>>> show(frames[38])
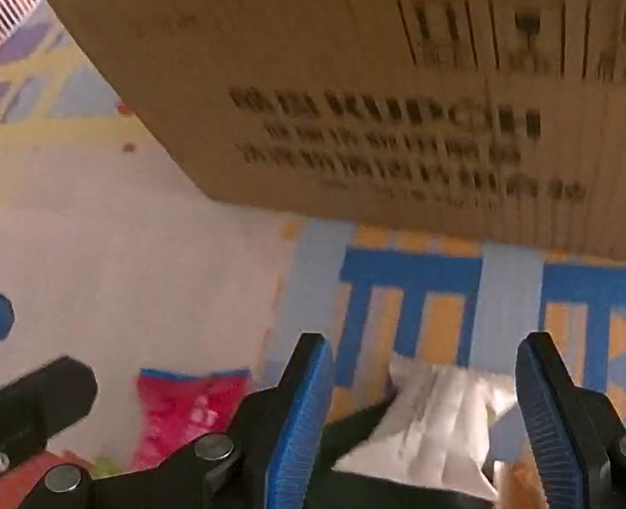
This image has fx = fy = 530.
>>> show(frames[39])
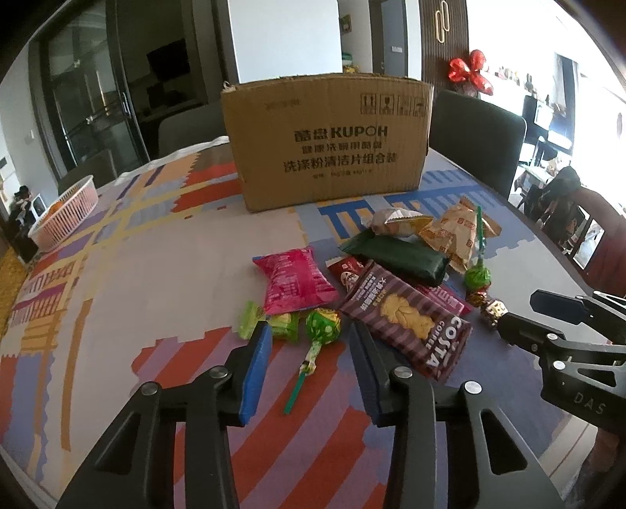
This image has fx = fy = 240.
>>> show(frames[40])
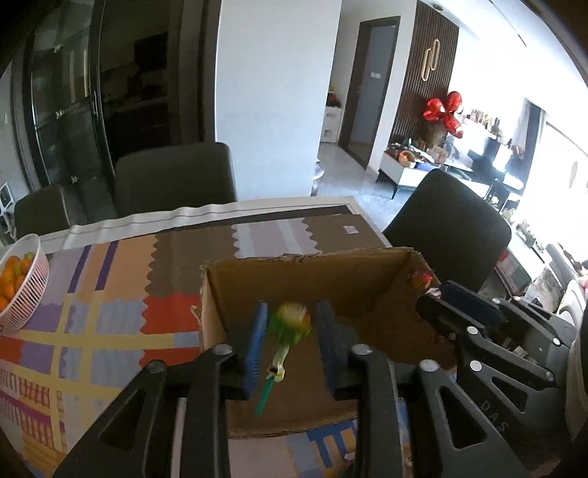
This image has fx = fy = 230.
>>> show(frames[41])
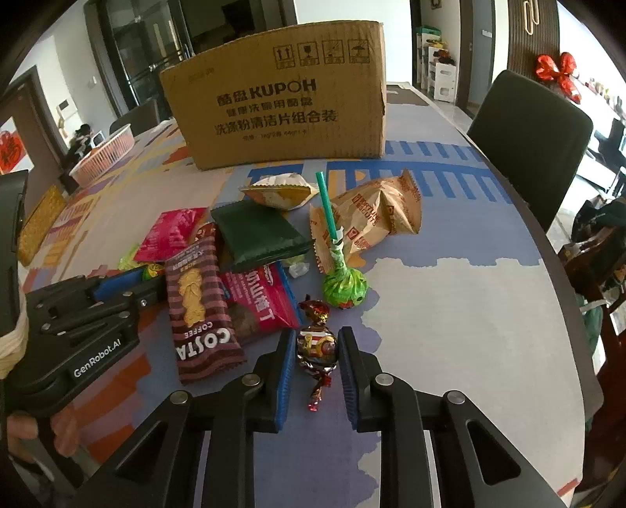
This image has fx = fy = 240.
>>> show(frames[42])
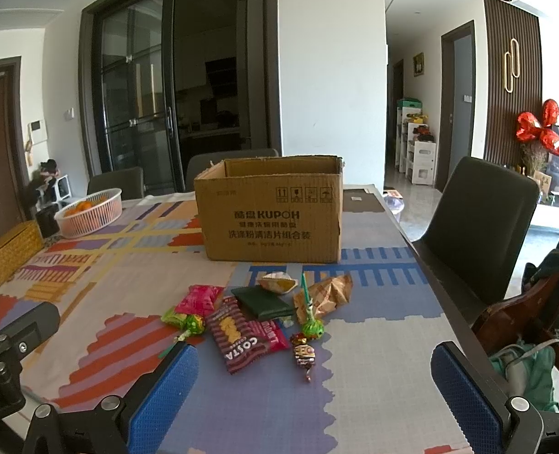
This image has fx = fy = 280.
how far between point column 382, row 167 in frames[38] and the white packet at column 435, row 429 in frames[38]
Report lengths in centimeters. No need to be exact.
9

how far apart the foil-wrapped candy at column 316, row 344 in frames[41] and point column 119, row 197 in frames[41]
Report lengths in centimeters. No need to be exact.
42

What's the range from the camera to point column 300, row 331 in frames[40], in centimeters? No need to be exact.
11

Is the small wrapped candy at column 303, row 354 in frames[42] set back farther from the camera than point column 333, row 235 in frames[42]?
no

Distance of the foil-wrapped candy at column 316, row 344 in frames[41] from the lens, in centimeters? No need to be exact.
11

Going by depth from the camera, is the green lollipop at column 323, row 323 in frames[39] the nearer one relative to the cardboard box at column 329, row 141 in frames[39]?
yes

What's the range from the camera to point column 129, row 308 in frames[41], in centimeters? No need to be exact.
11

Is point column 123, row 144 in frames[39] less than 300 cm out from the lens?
yes

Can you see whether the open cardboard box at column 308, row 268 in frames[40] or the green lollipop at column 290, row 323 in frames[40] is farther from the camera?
open cardboard box

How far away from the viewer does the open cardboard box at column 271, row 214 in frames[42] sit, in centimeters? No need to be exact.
43

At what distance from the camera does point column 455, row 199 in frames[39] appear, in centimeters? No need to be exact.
28

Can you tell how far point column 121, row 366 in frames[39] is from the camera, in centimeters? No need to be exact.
15

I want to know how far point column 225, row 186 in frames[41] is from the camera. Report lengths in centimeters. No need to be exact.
24

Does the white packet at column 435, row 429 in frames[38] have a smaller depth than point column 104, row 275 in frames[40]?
yes

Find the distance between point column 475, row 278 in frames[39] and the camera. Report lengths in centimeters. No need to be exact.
17

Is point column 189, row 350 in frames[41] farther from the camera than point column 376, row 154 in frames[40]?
no

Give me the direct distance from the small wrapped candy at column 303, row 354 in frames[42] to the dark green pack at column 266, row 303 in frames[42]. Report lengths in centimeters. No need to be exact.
9

